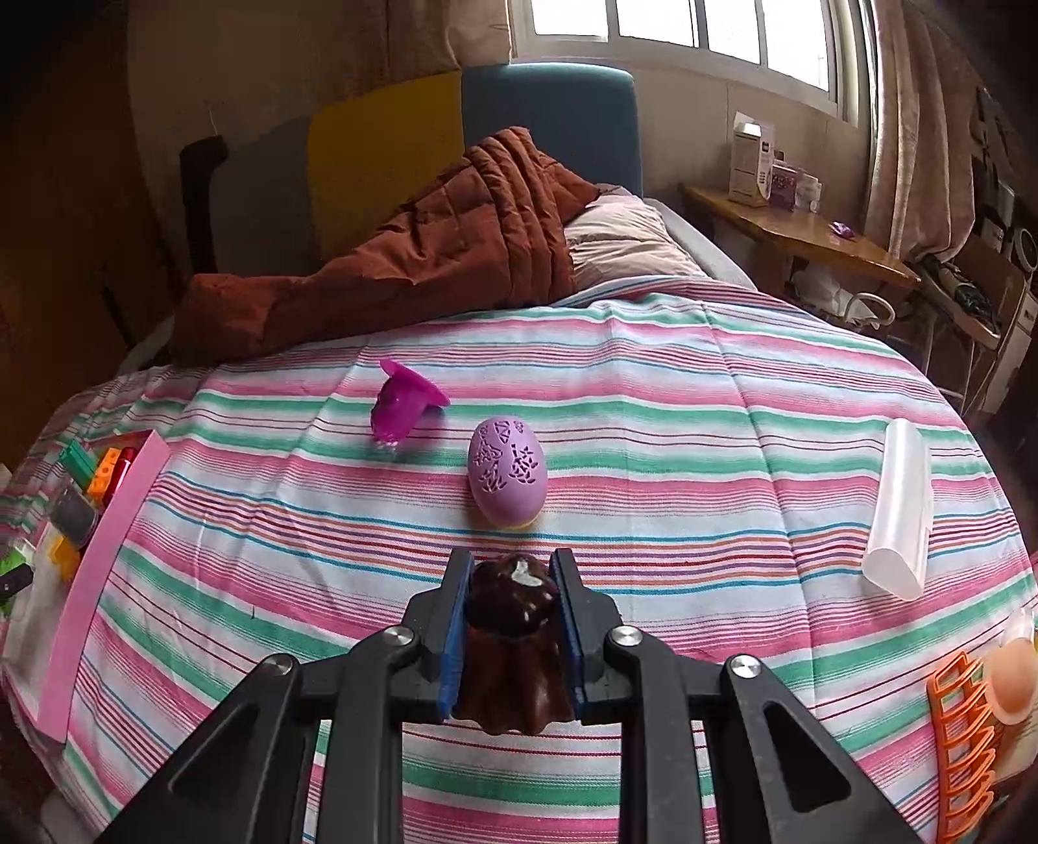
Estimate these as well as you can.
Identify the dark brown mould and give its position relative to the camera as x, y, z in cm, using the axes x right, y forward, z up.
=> (0.1, 10.0, -5.4)
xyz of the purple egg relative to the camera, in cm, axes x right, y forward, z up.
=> (-0.1, 20.6, -1.0)
